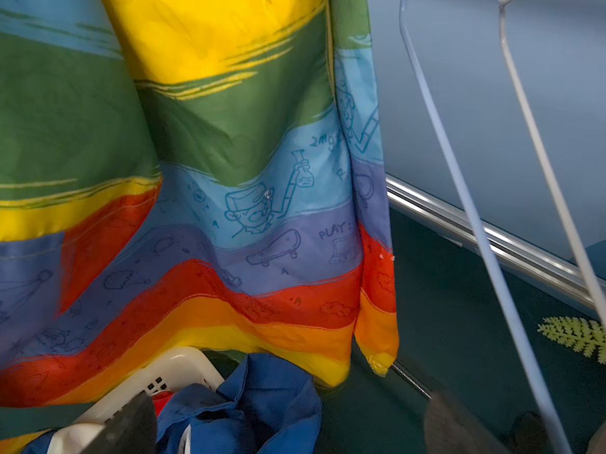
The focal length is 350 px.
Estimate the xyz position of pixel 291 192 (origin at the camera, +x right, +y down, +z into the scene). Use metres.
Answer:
(-0.008, -0.021, 0.222)

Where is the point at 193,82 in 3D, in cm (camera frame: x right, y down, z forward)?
(-5.2, -6.5, 16.2)

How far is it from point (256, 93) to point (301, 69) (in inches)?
1.00

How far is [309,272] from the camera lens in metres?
0.258

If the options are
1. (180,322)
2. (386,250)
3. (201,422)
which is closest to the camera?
(386,250)

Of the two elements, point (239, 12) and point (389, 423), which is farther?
point (389, 423)

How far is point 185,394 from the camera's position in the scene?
1.176ft

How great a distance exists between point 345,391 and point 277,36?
461 millimetres

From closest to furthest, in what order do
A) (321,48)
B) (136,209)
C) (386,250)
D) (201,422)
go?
(321,48), (136,209), (386,250), (201,422)

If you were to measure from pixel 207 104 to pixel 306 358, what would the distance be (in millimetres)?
260

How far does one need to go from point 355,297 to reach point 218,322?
0.551 ft

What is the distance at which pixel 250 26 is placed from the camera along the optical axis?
0.148m

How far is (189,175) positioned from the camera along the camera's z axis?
0.678ft

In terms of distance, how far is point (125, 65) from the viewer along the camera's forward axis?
160mm

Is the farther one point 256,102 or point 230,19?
point 256,102

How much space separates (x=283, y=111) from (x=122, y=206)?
0.101 metres

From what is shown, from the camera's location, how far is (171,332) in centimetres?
37.8

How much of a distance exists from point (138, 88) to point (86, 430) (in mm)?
337

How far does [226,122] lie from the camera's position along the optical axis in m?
0.171

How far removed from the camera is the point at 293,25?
0.151 metres

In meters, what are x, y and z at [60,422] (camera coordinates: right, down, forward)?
(-0.333, 0.250, 0.464)

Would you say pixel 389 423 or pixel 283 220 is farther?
pixel 389 423

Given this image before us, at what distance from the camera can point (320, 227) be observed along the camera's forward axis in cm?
23.6
